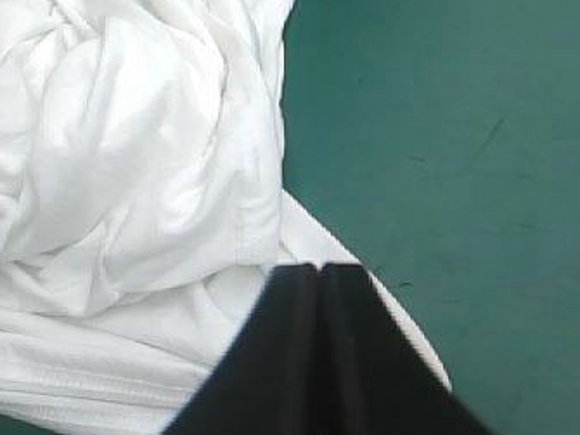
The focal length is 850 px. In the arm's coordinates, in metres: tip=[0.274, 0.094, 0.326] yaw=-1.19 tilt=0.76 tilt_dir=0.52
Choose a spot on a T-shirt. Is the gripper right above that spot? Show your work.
T-shirt: at (94, 141)
Spot straight below the gripper: (371, 410)
Offset right in the picture ≈ -0.108 m
Offset up in the picture ≈ 0.097 m
Picture right, in the arm's axes = (cos(yaw), sin(yaw)) = (cos(-1.19), sin(-1.19)) = (0.372, -0.928)
Picture up, in the arm's axes = (-sin(yaw), cos(yaw)) = (0.928, 0.372)
Move = offset right · picture right + offset up · picture up = -0.108 · (0.372, -0.928) + 0.097 · (0.928, 0.372) = (0.050, 0.136) m
Goal = tip + move = (0.274, 0.094) + (0.050, 0.136) = (0.324, 0.230) m
Length of the move = √(0.050² + 0.136²) = 0.145 m
Lined up (within 0.02 m)? 0.145 ≥ 0.02, so no
